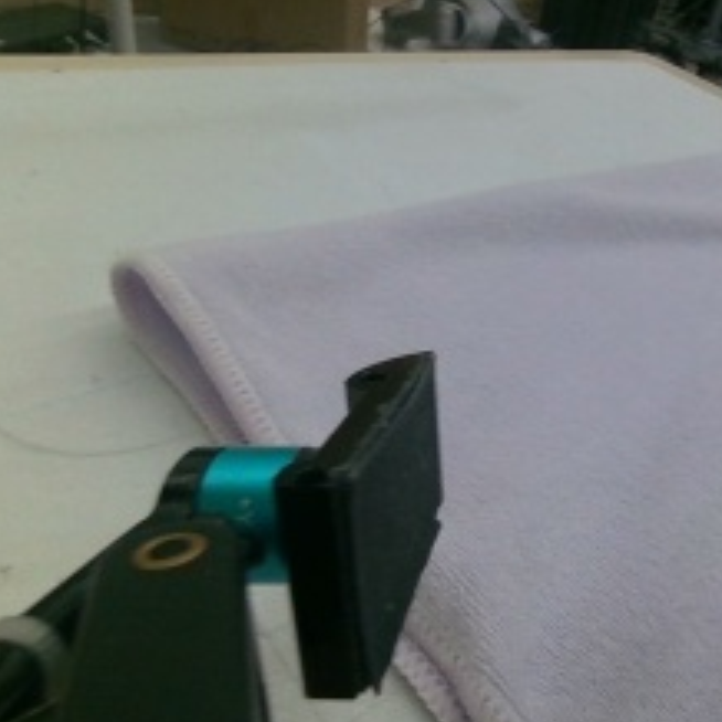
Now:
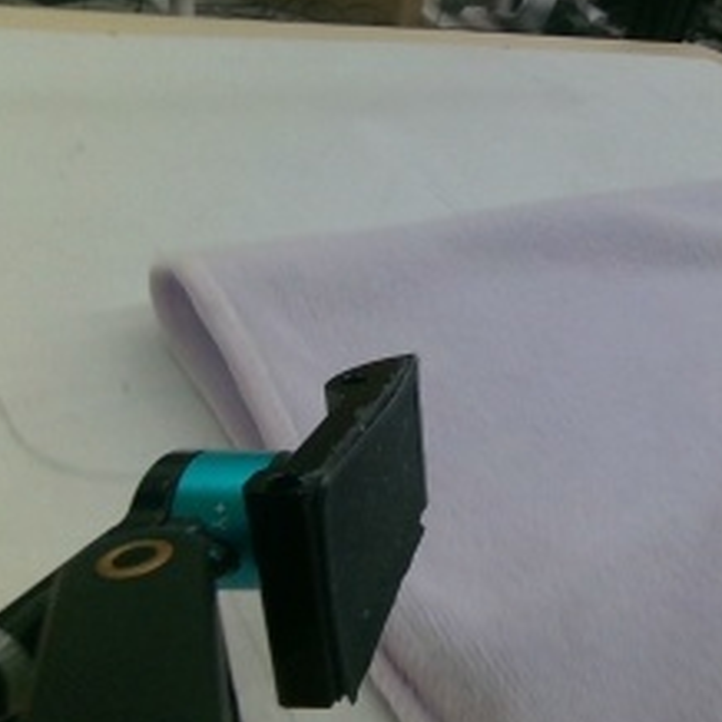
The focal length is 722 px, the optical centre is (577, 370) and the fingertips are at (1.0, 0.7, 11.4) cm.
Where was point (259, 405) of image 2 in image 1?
[223, 379]
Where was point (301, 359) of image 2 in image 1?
[259, 337]
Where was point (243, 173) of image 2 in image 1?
[194, 185]
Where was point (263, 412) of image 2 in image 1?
[227, 386]
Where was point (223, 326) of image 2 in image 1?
[183, 310]
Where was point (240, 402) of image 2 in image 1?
[204, 379]
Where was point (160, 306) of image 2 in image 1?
[123, 302]
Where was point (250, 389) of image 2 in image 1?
[212, 365]
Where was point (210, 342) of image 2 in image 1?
[172, 327]
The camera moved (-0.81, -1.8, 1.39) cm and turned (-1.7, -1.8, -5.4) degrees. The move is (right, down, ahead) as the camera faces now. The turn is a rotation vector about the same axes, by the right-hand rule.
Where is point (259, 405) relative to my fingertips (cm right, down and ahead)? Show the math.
Match in image 1: (223, 379)
Lens distortion: small
With the camera's turn undone = (223, 379) rotated by (1.7, 1.8, 5.4) degrees = (252, 326)
Disparity in y = 326 − 405 = -79 px
Pixels from centre = 326 − 370 = -44 px
Depth = (focal length × move down − pixels from centre × move ahead) / disparity = (722 × (-1.8) − (-44) × 1.39) / (-79) = (-1299.6 − (-61.16)) / (-79) = -1238.44 / (-79) = 15.7 cm
Right of the camera = (x − centre x) × depth / focal length = (259 − 577) × 15.7 / 722 = -6.9 cm
Down from the camera = (y − centre y) × depth / focal length = (405 − 370) × 15.7 / 722 = 0.8 cm
Offset = (right, down, depth) − fingertips = (-6.9, 0.8, 15.7) − (1.0, 0.7, 11.4) = (-7.9, 0.1, 4.3) cm
Between the fingers? no
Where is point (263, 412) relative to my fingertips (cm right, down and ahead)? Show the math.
Match in image 1: (227, 386)
Lens distortion: small
With the camera's turn undone = (227, 386) rotated by (1.7, 1.8, 5.4) degrees = (255, 333)
Disparity in y = 333 − 412 = -79 px
Pixels from centre = 333 − 370 = -37 px
Depth = (focal length × move down − pixels from centre × move ahead) / disparity = (722 × (-1.8) − (-37) × 1.39) / (-79) = (-1299.6 − (-51.43)) / (-79) = -1248.17 / (-79) = 15.8 cm
Right of the camera = (x − centre x) × depth / focal length = (263 − 577) × 15.8 / 722 = -6.9 cm
Down from the camera = (y − centre y) × depth / focal length = (412 − 370) × 15.8 / 722 = 0.9 cm
Offset = (right, down, depth) − fingertips = (-6.9, 0.9, 15.8) − (1.0, 0.7, 11.4) = (-7.9, 0.2, 4.4) cm
Between the fingers? no
